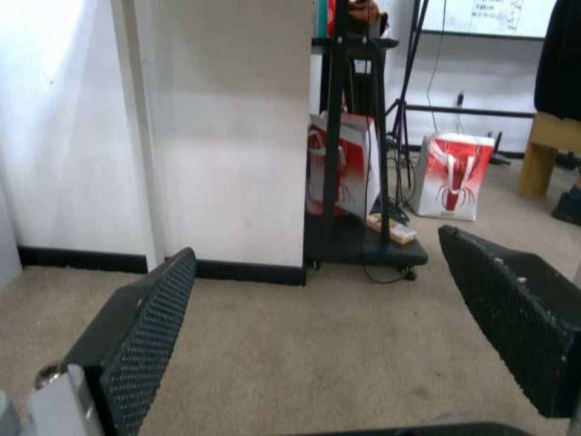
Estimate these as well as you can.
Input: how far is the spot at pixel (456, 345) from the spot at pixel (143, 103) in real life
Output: 0.969m.
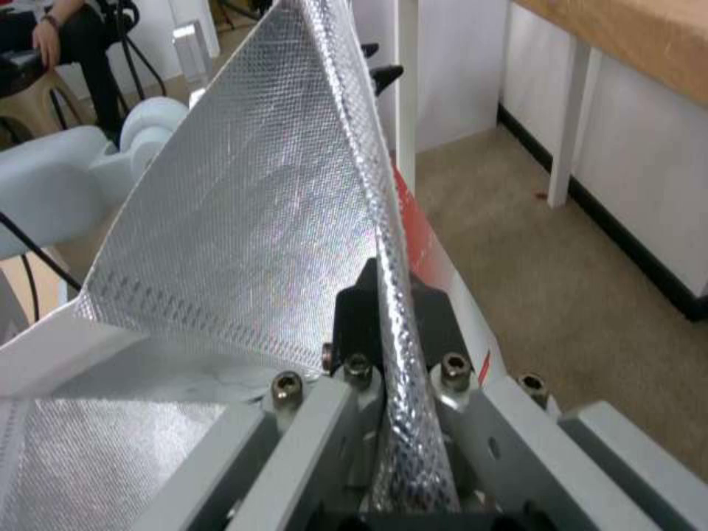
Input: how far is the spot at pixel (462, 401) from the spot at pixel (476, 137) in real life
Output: 1.539m.
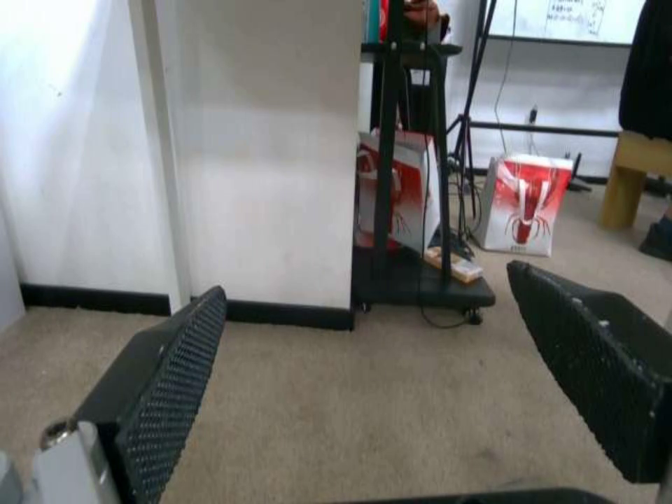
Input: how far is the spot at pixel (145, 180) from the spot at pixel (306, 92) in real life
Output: 0.448m.
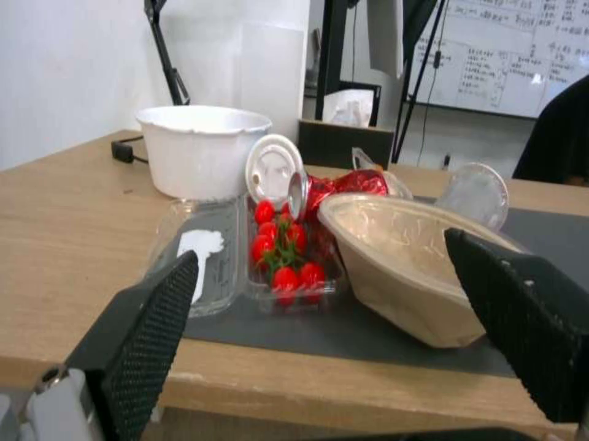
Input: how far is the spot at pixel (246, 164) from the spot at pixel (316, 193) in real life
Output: 0.142m.
